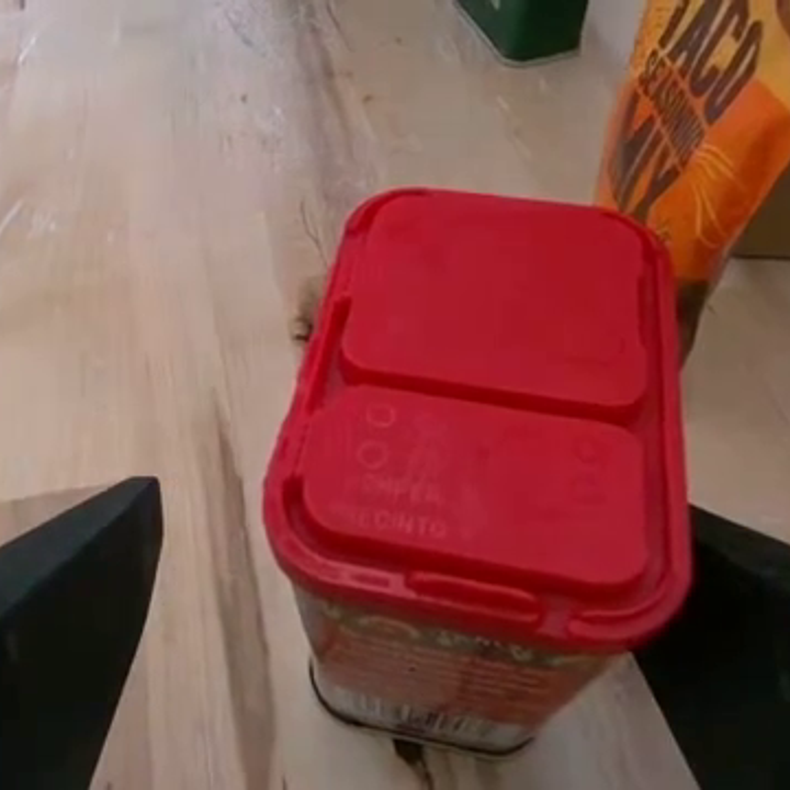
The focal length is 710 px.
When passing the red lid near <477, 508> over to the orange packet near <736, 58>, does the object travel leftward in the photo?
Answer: no
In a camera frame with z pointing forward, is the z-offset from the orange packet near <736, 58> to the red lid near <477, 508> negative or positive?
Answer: negative
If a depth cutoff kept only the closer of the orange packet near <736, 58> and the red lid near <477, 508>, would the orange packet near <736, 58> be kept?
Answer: no
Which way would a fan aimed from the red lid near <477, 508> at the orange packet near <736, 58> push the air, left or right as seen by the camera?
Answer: right
